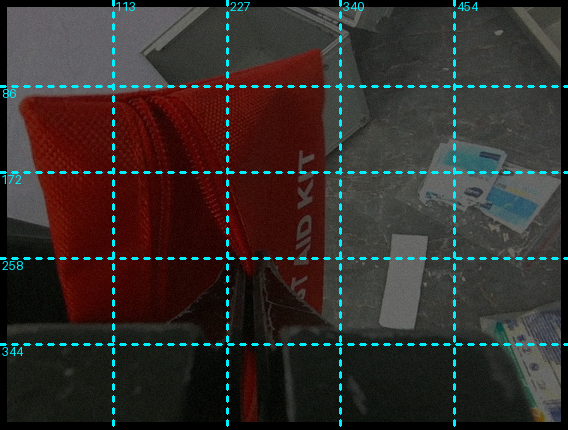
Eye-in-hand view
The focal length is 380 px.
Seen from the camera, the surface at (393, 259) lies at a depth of 36.3 centimetres.
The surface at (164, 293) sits 10.9 centimetres from the camera.
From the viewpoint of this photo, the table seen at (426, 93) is 40.8 centimetres away.
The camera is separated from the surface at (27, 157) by 52.9 centimetres.
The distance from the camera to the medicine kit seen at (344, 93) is 38.1 centimetres.
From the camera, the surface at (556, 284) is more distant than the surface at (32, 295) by 16.3 centimetres.
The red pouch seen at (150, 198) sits 9.5 centimetres from the camera.
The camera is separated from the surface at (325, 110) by 38.4 centimetres.
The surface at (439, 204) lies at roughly 35.3 centimetres from the camera.
